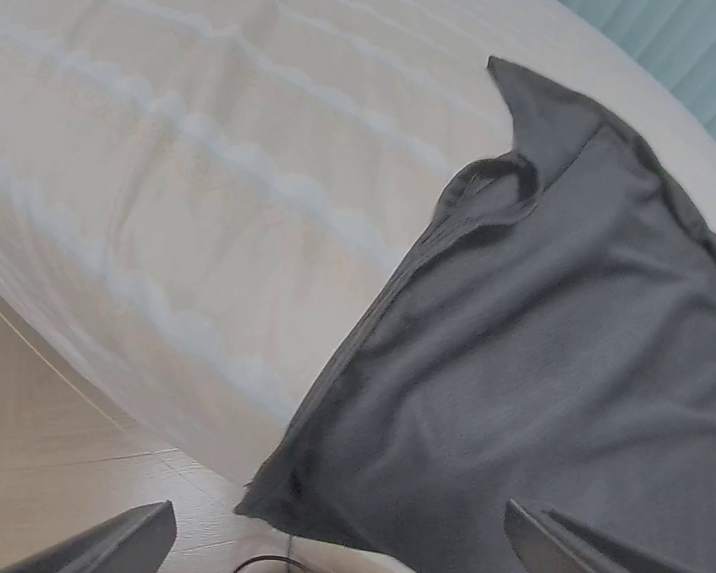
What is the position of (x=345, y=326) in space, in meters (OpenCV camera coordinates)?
(-0.005, 0.015, 0.134)

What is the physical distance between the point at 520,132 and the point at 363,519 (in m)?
0.26

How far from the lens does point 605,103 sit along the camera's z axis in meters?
0.39

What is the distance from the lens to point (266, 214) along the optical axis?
0.14m

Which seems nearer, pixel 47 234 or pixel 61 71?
pixel 47 234

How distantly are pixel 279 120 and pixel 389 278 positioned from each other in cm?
9.9

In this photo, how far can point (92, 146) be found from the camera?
0.14 metres

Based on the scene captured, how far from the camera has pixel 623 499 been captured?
0.13 metres

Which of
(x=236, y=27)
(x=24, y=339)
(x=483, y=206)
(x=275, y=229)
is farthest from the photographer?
(x=24, y=339)

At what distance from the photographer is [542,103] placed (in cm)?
27.5

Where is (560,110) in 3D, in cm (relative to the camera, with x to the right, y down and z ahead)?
(17.2, -15.3, 27.7)

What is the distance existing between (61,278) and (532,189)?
244mm

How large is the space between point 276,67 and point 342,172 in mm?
91

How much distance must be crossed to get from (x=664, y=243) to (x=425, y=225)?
212mm

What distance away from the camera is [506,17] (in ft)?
1.44

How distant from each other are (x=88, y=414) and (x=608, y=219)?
61.2 cm

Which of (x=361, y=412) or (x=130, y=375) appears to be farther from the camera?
(x=130, y=375)

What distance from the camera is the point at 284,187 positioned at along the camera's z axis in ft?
0.51

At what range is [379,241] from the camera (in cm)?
15.5

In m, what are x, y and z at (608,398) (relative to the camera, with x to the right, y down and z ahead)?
(0.119, 0.049, 0.145)

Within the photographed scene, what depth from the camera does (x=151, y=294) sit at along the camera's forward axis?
0.414 ft

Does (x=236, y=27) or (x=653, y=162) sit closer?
(x=236, y=27)

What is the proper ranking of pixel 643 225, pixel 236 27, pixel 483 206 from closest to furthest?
pixel 483 206
pixel 236 27
pixel 643 225
